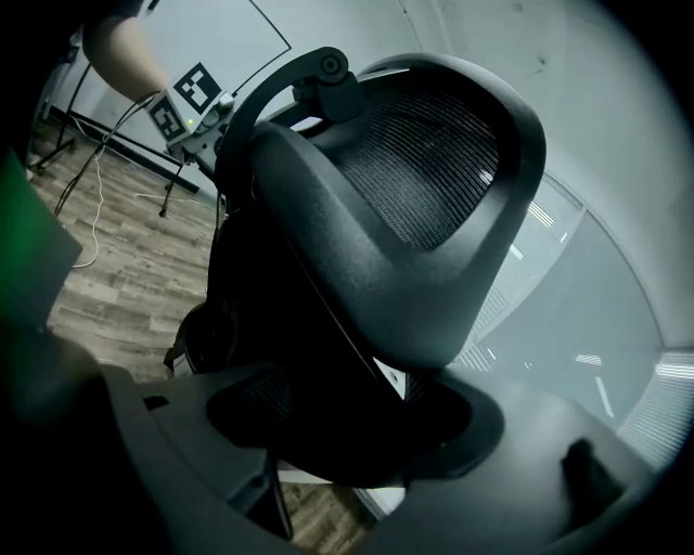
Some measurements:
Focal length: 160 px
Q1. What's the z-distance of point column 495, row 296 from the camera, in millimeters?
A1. 700 mm

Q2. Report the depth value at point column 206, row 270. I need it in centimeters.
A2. 114.3 cm

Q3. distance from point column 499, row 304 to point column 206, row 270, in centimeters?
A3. 207.2 cm

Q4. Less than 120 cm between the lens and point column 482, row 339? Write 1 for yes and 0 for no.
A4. 1

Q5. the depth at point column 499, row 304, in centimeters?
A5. 67.9 cm

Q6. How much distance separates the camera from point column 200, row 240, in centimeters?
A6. 124.2 cm

